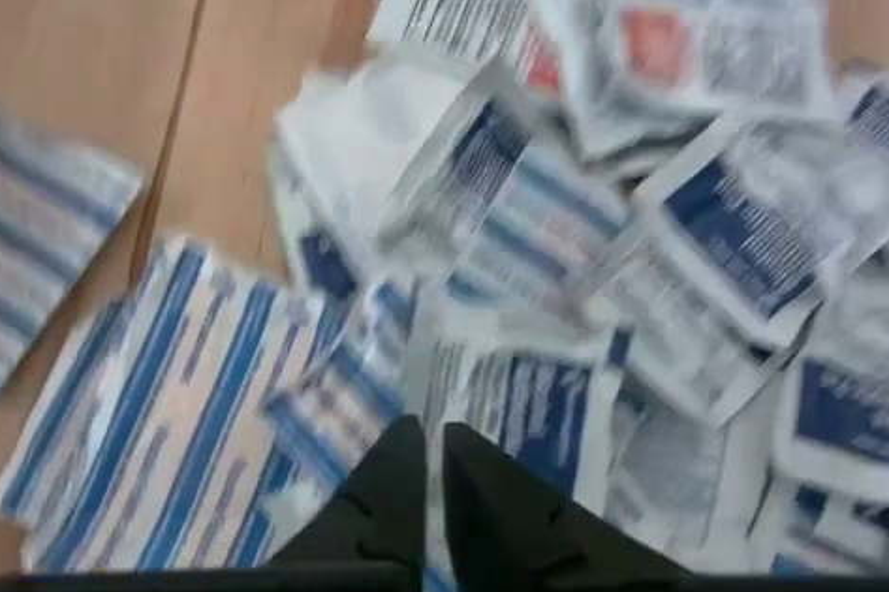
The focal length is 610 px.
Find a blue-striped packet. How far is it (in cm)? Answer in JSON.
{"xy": [224, 335], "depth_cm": 14.2}
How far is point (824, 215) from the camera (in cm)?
14.8
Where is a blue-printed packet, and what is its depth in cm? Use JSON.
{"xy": [876, 427], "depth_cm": 13.6}
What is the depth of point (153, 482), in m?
0.138
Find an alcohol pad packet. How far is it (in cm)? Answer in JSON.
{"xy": [713, 55], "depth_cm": 15.3}
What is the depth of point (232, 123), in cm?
15.4
